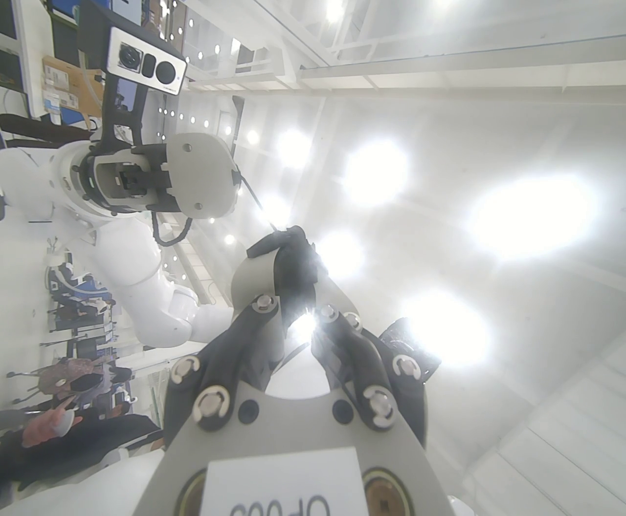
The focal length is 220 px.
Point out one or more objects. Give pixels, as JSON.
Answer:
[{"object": "zip tie", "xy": [257, 203]}]

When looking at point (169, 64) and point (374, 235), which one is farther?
point (374, 235)

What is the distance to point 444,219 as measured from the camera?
3.840m

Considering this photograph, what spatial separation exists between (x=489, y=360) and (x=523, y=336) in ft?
2.116

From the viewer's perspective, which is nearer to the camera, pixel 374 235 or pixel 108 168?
pixel 108 168

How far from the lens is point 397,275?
429.7 cm

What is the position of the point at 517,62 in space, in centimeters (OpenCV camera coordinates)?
(293.4, -263.1, 296.2)

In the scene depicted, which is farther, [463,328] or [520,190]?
[463,328]

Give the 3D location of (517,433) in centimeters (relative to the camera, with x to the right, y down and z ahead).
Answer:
(369.7, 303.5, 373.3)

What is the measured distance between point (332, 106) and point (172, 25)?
12.038ft

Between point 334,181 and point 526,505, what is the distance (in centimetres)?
635.1

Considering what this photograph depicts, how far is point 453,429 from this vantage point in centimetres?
405.9

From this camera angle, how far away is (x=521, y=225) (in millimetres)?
3357

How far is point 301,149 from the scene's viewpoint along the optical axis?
16.515 feet

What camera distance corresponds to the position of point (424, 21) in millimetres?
3580

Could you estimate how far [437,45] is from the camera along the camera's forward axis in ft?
11.586

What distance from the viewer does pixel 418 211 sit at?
402.8 cm

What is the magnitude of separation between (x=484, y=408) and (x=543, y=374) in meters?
1.091
